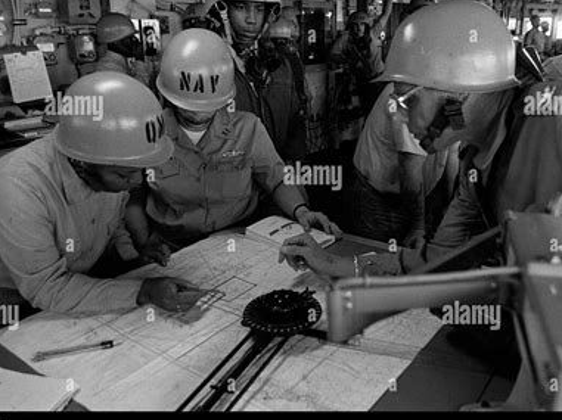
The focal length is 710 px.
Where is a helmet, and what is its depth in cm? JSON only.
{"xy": [453, 49], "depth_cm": 169.5}
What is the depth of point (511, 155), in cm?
178.5
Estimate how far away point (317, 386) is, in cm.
158.5
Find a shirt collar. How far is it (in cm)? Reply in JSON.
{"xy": [213, 130], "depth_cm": 241.8}
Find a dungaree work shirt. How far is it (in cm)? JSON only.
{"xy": [213, 176], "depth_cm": 241.4}
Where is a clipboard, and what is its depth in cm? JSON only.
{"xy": [28, 75], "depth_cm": 345.4}
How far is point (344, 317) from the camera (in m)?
1.214
